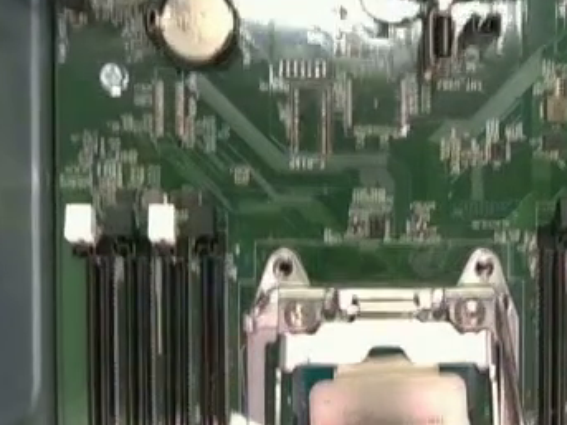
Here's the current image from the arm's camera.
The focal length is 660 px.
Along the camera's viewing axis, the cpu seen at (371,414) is 0.175 metres out.
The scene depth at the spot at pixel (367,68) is 0.185 metres.
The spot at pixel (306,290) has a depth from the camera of 0.181 metres.
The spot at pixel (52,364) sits 0.187 metres from the camera.
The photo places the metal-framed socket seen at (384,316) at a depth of 0.177 metres.
